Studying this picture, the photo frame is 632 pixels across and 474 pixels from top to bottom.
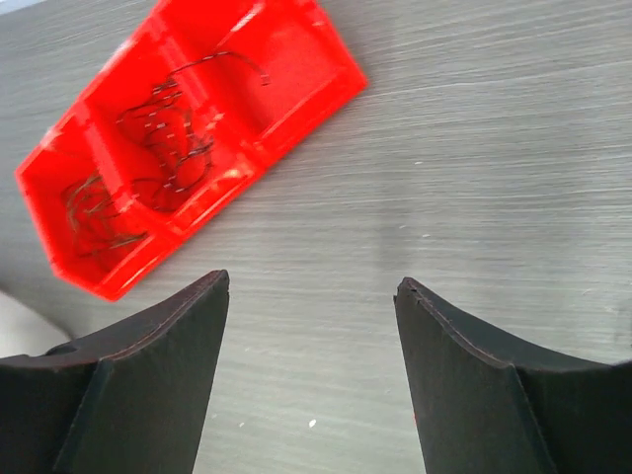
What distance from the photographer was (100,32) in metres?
0.503

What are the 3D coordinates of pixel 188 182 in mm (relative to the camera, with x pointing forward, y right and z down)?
(422, -142, -60)

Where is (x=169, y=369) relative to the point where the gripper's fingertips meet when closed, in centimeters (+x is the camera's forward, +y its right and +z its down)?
(-5.8, -3.2, 1.4)

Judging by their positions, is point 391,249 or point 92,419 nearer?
point 92,419

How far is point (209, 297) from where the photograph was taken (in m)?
0.124

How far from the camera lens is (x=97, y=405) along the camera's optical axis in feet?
0.203

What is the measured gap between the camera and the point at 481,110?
32.2 centimetres

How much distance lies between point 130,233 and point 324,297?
25.2cm

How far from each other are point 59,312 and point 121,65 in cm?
33.1

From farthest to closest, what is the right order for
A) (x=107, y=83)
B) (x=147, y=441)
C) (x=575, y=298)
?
1. (x=107, y=83)
2. (x=575, y=298)
3. (x=147, y=441)

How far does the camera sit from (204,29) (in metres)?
0.394

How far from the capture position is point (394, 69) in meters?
0.352

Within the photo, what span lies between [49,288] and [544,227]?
0.584 m

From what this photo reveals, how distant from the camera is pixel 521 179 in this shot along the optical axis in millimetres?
308

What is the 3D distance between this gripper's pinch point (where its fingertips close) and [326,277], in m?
0.218

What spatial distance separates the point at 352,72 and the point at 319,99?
0.035 metres

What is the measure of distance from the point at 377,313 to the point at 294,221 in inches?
4.66

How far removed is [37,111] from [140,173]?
11.45 inches

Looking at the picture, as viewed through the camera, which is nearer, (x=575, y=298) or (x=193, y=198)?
(x=575, y=298)

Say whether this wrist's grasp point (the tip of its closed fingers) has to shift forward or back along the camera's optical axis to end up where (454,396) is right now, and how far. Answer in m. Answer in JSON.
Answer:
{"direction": "back", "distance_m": 0.063}

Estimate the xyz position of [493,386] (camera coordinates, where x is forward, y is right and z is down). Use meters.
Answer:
(0.068, 0.031, 0.026)

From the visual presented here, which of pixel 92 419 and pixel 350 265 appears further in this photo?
pixel 350 265

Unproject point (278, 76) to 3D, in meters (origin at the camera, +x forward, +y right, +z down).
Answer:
(0.397, -0.040, -0.165)

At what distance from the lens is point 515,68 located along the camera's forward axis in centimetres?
31.4

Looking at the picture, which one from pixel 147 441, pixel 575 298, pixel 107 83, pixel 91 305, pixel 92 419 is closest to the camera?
pixel 92 419

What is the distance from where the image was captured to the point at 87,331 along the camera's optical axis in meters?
0.483

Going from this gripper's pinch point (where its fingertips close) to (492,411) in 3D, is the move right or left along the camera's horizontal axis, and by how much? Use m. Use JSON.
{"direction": "right", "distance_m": 0.034}
